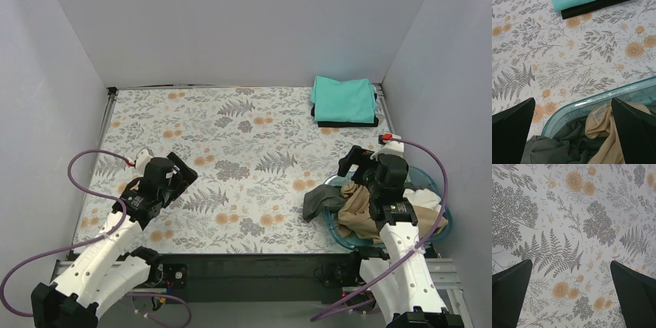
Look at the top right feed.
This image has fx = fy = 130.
<question>Does the end effector need a leftward or rightward shift to align with the grey shirt at (564, 147)?</question>
<answer>left</answer>
<question>Please tell me the depth of the grey shirt at (564, 147) as seen from the camera. (in centimeters) No need to be exact. Number only.</question>
<answer>20</answer>
